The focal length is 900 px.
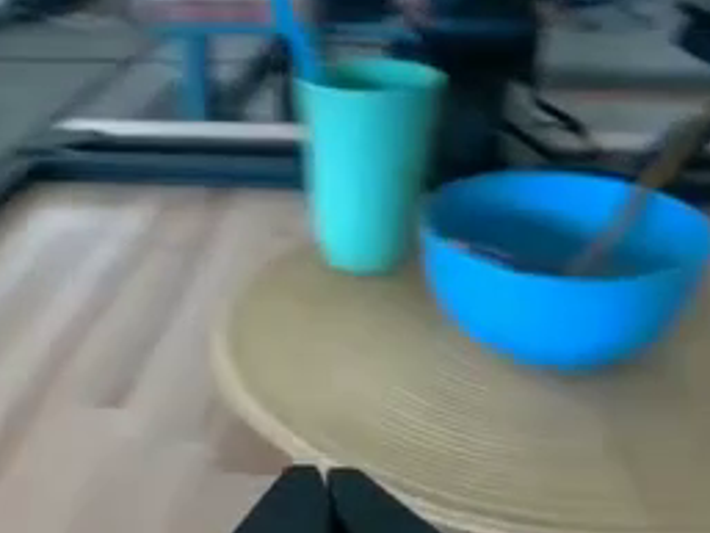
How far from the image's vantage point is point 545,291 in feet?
1.476

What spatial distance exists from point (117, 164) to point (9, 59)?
15.650 feet

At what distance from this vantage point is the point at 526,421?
0.450 m

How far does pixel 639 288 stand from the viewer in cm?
44.3

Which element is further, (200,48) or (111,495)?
(200,48)

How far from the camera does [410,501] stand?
1.278 feet

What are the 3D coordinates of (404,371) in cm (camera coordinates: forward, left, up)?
(49.0, -2.6, -5.8)

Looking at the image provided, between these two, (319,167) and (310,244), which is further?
(310,244)

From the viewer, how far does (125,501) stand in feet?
1.265

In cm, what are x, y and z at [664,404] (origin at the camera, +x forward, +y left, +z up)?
(46.7, -15.5, -7.1)

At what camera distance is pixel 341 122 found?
55.2 cm

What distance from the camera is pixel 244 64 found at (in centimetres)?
204.6

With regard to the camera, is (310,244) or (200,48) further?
(200,48)

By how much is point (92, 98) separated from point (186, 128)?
12.887ft

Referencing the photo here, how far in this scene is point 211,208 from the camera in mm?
725

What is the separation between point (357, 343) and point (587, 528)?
0.182 m

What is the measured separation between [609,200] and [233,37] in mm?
1517

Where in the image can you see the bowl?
(564, 266)
